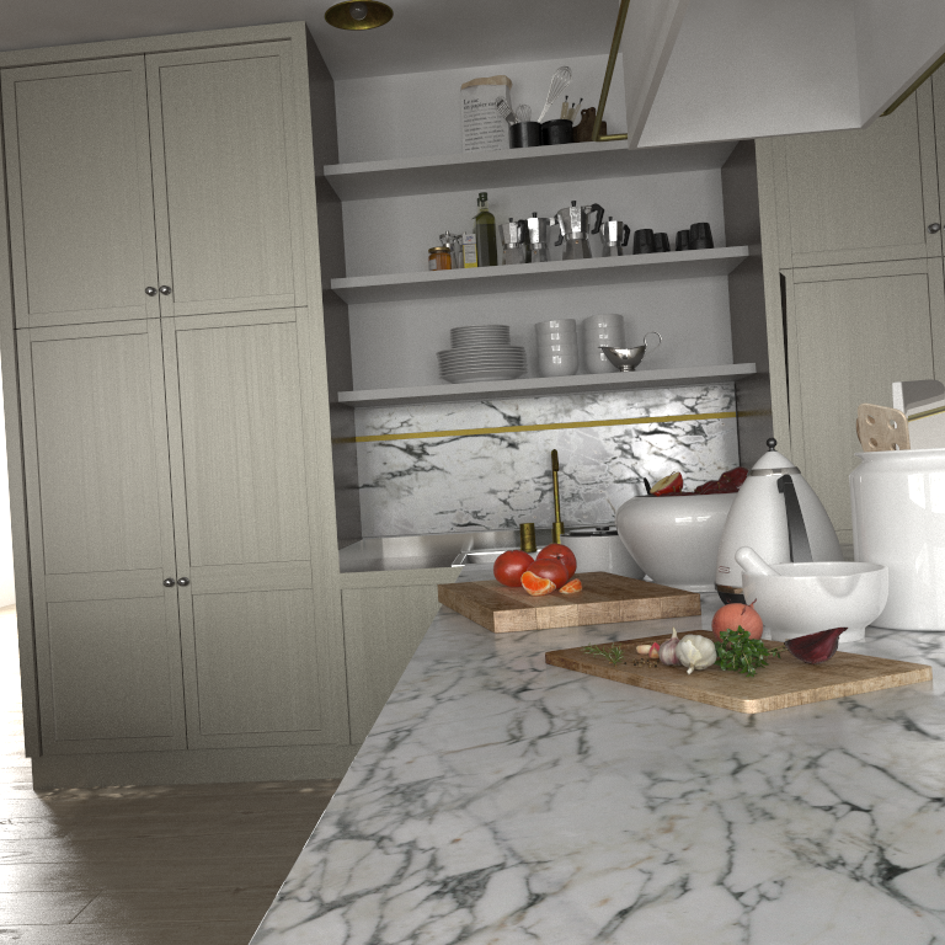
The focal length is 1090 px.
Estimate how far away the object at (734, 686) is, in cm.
109.7
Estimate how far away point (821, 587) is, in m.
1.206
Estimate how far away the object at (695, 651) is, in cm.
104.0
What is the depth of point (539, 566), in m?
1.624
